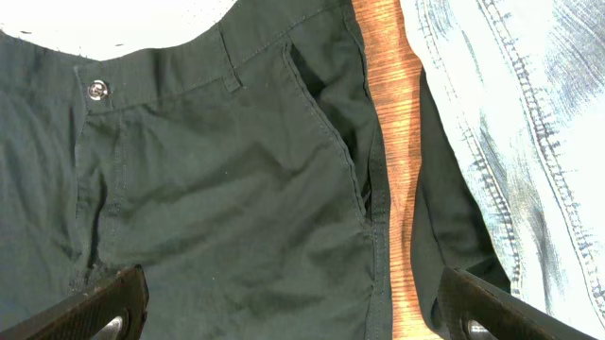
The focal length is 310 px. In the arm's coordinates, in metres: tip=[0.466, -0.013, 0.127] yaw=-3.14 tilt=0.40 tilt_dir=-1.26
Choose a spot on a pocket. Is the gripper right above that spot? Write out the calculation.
Pocket: pixel (333, 140)
Where the gripper would land: (323, 206)
Error right in the image ≈ 0.007 m
Error up in the image ≈ 0.050 m
Image right, in the arm's axes = (cos(yaw), sin(yaw)) = (cos(-3.14), sin(-3.14)) = (-1.000, -0.002)
Image up, in the arm's axes = (-sin(yaw), cos(yaw)) = (0.002, -1.000)
Move = error right × image right + error up × image up = 0.007 × (-1.000, -0.002) + 0.050 × (0.002, -1.000) = (-0.007, -0.050) m
Goal = tip + move = (0.466, -0.013) + (-0.007, -0.050) = (0.459, -0.063) m
Length of the move = √((-0.007)² + (-0.050)²) = 0.050 m
Lined up (within 0.02 m)? 0.050 ≥ 0.02, so no
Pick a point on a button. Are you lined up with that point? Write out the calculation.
Button: pixel (96, 90)
Where the gripper would land: (323, 206)
Error right in the image ≈ -0.188 m
Error up in the image ≈ 0.092 m
Image right, in the arm's axes = (cos(yaw), sin(yaw)) = (cos(-3.14), sin(-3.14)) = (-1.000, -0.002)
Image up, in the arm's axes = (-sin(yaw), cos(yaw)) = (0.002, -1.000)
Move = error right × image right + error up × image up = -0.188 × (-1.000, -0.002) + 0.092 × (0.002, -1.000) = (0.188, -0.092) m
Goal = tip + move = (0.466, -0.013) + (0.188, -0.092) = (0.654, -0.105) m
Length of the move = √(0.188² + (-0.092)²) = 0.209 m
Lined up (within 0.02 m)? 0.209 ≥ 0.02, so no
